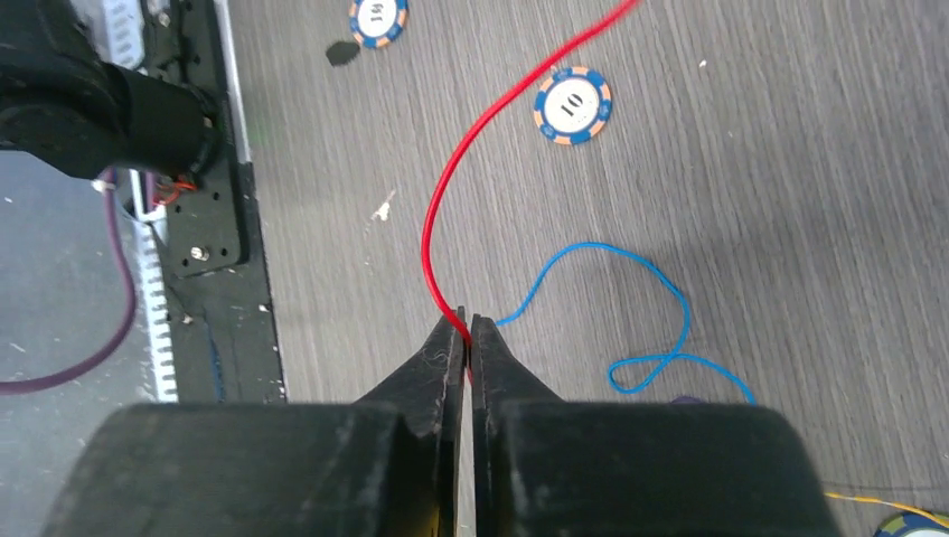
Input: How far is the blue-rimmed chip at pixel (x=574, y=97) from me, looking through this camera, in centimeters? Roughly is fine.
Output: 25 cm
Input: Let's figure out how wide the blue-rimmed chip at pixel (x=574, y=97) is. Measure in centimeters. Roughly is fine.
Output: 4 cm
